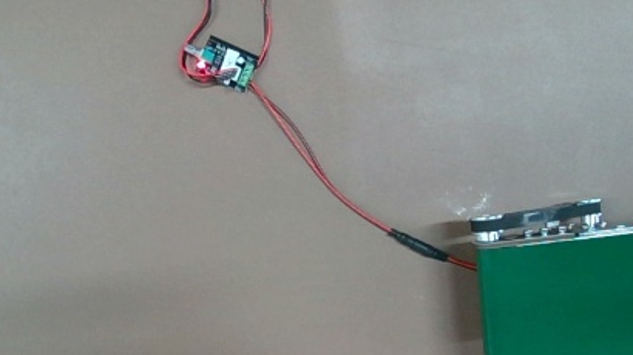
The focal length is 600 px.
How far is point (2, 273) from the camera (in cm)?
57.9
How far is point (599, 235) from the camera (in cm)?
49.5
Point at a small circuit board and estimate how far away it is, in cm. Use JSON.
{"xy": [223, 59], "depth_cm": 54.0}
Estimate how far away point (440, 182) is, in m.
0.560
